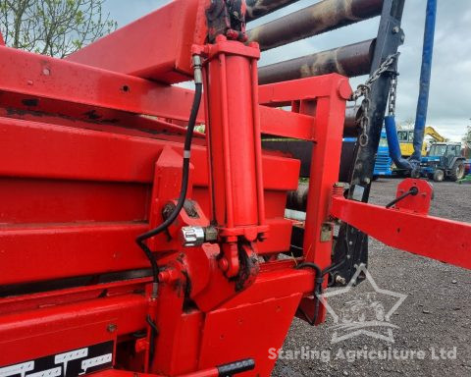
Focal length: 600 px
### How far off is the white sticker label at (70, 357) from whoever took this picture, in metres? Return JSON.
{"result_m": 1.48}

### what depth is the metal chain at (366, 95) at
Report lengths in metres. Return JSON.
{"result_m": 1.95}

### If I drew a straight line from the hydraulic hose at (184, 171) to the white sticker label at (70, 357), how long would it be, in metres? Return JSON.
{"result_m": 0.54}

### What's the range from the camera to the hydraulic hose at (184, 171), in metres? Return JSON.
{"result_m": 1.47}

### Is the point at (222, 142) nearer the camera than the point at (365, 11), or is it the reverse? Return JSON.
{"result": "point at (222, 142)"}

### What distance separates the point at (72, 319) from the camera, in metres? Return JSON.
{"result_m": 1.47}

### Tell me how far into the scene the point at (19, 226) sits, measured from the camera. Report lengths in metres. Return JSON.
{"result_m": 1.45}

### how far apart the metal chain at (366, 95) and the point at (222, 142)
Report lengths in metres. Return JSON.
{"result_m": 0.69}

